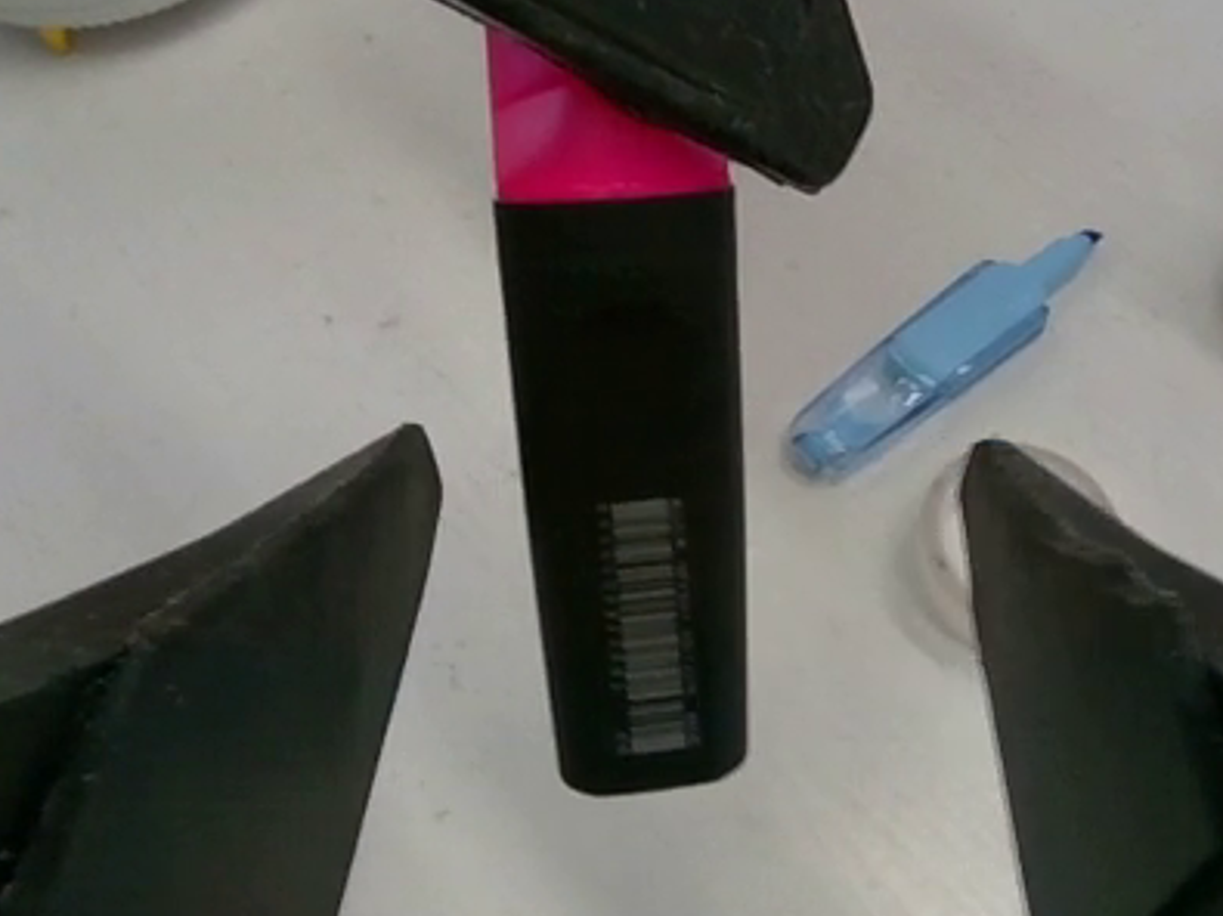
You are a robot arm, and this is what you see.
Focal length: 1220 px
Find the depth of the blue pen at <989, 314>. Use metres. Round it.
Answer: ~0.34 metres
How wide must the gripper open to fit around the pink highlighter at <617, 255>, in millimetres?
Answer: ~25 millimetres
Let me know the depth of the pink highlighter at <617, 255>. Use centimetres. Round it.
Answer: ~13 centimetres
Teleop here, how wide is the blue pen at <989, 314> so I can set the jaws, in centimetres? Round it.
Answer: ~2 centimetres
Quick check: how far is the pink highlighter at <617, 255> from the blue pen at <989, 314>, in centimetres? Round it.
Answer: ~23 centimetres
